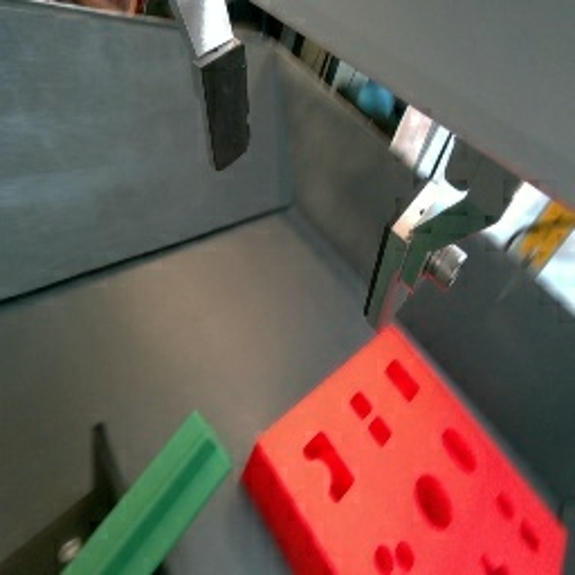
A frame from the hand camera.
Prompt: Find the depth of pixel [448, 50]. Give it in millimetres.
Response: 63

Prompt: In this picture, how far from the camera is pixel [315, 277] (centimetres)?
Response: 52.1

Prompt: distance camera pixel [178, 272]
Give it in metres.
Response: 0.426

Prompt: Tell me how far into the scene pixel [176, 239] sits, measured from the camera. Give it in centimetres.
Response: 44.6

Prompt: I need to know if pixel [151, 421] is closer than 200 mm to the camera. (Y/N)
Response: N.

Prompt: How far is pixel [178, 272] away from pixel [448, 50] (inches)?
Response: 15.5

